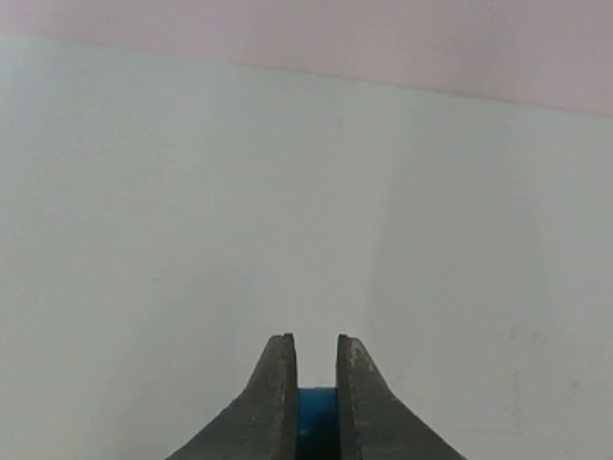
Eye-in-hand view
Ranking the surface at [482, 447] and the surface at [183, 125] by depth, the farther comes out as the surface at [183, 125].
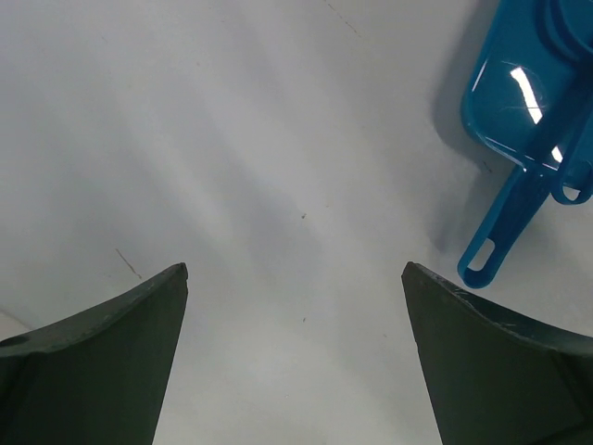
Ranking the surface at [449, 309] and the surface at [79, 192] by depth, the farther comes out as the surface at [79, 192].
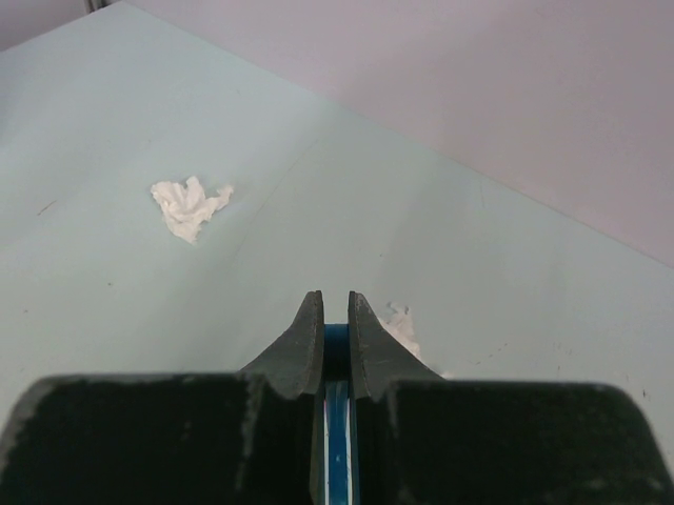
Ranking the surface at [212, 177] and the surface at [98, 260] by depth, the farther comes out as the surface at [212, 177].
